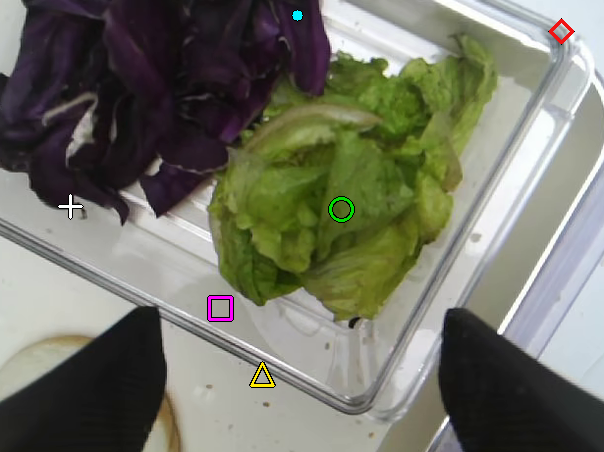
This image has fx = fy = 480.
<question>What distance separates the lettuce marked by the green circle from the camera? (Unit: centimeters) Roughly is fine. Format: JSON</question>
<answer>{"value_cm": 16}</answer>
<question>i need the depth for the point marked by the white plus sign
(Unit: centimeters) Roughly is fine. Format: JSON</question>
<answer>{"value_cm": 19}</answer>
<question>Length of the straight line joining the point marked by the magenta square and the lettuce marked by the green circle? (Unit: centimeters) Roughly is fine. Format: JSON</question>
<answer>{"value_cm": 9}</answer>
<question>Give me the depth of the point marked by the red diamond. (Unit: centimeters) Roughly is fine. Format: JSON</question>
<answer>{"value_cm": 14}</answer>
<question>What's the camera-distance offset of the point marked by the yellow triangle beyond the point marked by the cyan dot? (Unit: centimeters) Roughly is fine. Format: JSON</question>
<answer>{"value_cm": 4}</answer>
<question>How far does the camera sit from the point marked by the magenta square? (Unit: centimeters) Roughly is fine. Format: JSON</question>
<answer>{"value_cm": 22}</answer>
